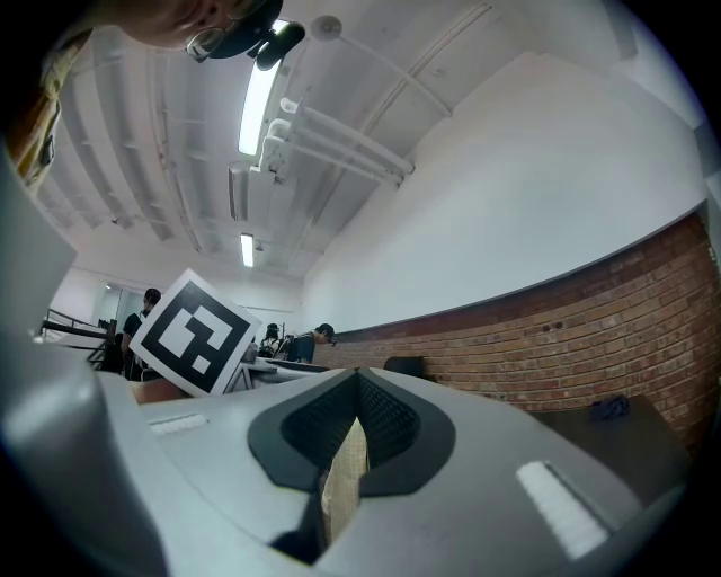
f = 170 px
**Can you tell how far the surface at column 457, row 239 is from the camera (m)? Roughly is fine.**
1.1 m.

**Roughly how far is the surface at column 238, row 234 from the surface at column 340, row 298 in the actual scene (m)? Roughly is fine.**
2.6 m.

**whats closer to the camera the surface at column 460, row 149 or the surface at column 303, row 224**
The surface at column 460, row 149.

